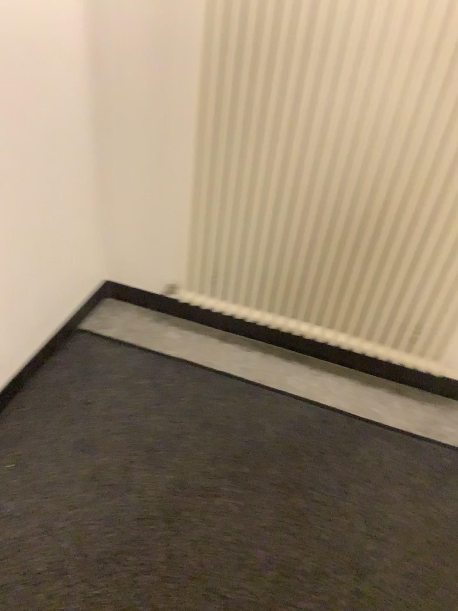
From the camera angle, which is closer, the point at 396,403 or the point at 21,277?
the point at 21,277

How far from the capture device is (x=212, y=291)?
198 centimetres

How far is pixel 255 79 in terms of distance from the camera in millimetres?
1473

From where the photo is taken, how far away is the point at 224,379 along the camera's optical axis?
1.89 meters

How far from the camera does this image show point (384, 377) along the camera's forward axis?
6.56 feet

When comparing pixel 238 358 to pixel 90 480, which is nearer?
pixel 90 480

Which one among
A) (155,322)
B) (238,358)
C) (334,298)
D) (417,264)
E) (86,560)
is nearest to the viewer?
(86,560)

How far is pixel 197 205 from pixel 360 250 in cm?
59

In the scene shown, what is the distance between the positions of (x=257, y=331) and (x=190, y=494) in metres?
0.78

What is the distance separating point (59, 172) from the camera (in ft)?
5.13

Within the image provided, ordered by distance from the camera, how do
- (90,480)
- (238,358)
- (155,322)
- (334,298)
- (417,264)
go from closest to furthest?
(90,480)
(417,264)
(334,298)
(238,358)
(155,322)

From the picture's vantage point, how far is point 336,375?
1982 mm

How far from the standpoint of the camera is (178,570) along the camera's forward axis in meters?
1.33

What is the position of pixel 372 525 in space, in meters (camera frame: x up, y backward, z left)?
(-0.67, -1.48, -0.43)

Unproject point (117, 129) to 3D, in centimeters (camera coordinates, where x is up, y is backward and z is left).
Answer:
(61, -179, 40)

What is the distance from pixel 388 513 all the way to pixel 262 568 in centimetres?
43

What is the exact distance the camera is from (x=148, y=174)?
1.85 m

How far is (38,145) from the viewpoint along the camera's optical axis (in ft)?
4.67

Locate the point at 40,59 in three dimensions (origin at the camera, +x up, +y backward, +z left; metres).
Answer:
(0.64, -1.34, 0.50)

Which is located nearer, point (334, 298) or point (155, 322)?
point (334, 298)

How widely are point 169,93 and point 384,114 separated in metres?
0.70

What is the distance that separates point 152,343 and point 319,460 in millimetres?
782

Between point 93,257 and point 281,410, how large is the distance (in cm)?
92
